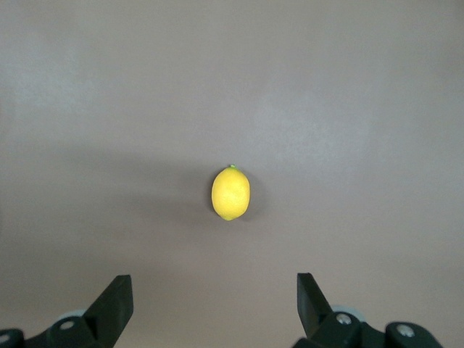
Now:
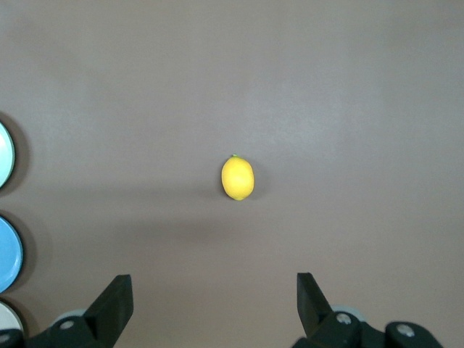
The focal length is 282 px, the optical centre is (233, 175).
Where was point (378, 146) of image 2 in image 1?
[400, 188]
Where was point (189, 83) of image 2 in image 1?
[196, 71]
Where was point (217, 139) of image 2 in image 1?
[216, 143]
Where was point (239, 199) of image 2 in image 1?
[228, 219]
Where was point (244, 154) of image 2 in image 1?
[244, 167]
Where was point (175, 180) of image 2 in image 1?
[157, 181]
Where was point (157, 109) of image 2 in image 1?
[153, 93]
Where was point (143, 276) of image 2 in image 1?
[101, 281]
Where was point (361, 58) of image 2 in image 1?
[404, 81]
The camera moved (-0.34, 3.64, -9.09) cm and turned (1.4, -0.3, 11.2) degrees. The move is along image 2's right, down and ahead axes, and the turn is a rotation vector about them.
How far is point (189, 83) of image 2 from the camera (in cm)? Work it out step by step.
Match in image 1: (196, 71)
Lens distortion: small
Corrected for the turn = (196, 71) rotated by (-1.4, 0.3, -11.2) degrees = (179, 88)
Parallax in x = 179 - 189 = -10 px
Pixels from centre = 179 - 233 = -54 px
Depth = (focal length * move right - pixels from centre * move ahead) / parallax = (282 * (-0.34) - (-54) * (-9.09)) / (-10) = (-95.88 - 490.86) / (-10) = -586.74 / (-10) = 58.7 cm
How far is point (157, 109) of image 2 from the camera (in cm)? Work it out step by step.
Match in image 1: (153, 93)
Lens distortion: small
Corrected for the turn = (153, 93) rotated by (-1.4, 0.3, -11.2) degrees = (141, 117)
Parallax in x = 141 - 157 = -16 px
Pixels from centre = 141 - 233 = -92 px
Depth = (focal length * move right - pixels from centre * move ahead) / parallax = (282 * (-0.34) - (-92) * (-9.09)) / (-16) = (-95.88 - 836.28) / (-16) = -932.16 / (-16) = 58.3 cm
